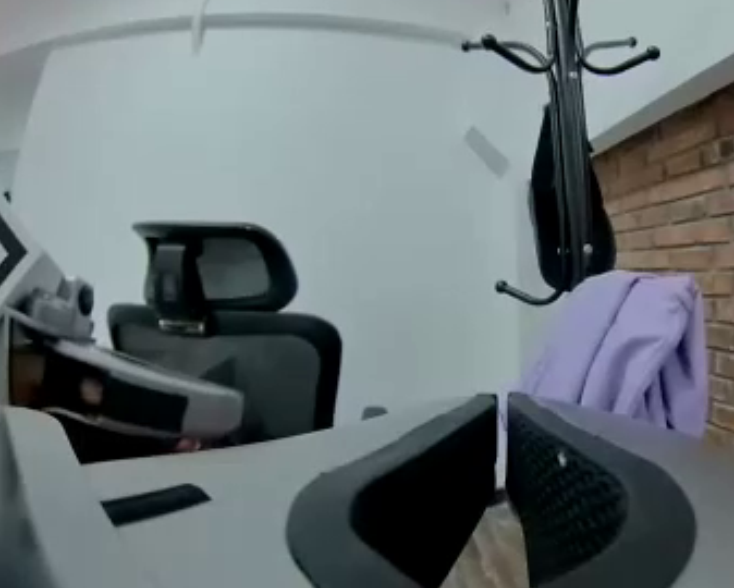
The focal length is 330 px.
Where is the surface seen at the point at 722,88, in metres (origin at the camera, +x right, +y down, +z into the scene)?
(0.630, -0.378, 0.290)

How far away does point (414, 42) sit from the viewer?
1.20 m

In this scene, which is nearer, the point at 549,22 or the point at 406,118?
the point at 549,22

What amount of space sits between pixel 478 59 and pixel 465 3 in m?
0.35

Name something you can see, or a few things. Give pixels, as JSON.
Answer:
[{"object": "garment", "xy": [628, 349]}]

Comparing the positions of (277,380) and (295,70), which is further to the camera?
(295,70)

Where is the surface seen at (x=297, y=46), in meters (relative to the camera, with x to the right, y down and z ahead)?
(-0.374, -1.017, 1.237)

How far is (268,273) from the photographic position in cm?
63.0

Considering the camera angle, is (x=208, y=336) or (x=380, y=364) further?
(x=380, y=364)

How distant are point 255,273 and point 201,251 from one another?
0.10 meters

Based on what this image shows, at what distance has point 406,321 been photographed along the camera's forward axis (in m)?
1.25

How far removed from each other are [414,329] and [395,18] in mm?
1331

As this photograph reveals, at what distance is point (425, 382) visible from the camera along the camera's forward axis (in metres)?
1.26

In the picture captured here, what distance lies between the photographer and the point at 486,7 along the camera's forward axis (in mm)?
1127

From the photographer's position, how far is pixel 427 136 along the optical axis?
122.2 cm

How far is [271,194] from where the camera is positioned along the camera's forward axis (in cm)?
126.9

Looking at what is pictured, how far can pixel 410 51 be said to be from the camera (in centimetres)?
120.8

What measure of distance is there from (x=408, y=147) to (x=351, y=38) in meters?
0.58
